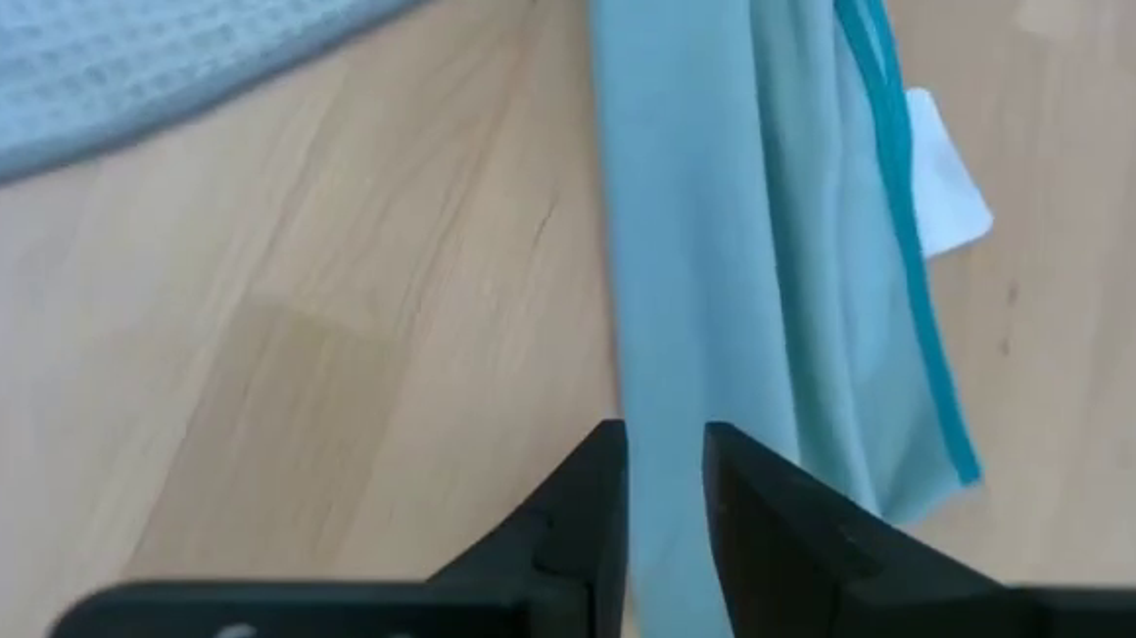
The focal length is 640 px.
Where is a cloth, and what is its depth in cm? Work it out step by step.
Pixel: (778, 339)
Endpoints: (617, 338), (930, 315)
Apparent size = sqrt((930 - 617)^2 + (338 - 315)^2) = 314 px
Real size: about 9.4 cm
Distance = focal length * real size / apparent size = 640 * 9.4 / 314 = 19.2 cm
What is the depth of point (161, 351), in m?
0.160
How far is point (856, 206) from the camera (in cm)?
18.9
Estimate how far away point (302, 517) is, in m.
0.159
